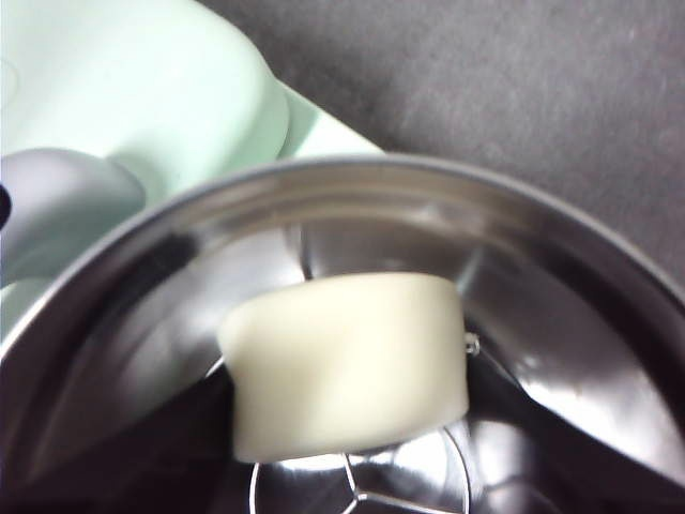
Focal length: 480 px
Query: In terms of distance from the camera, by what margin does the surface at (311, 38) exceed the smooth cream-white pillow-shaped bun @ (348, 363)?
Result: Estimated 15.0cm.
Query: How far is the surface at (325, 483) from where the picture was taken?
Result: About 13.1cm.
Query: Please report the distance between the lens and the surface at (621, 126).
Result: Looks like 22.7cm.
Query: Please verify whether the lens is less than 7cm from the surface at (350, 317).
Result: no
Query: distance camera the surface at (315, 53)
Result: Approximately 24.4cm.
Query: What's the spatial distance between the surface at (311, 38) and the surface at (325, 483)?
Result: approx 20.7cm
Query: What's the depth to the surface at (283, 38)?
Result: The surface at (283, 38) sits about 24.7cm away.
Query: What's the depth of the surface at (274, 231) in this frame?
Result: Close to 10.3cm.
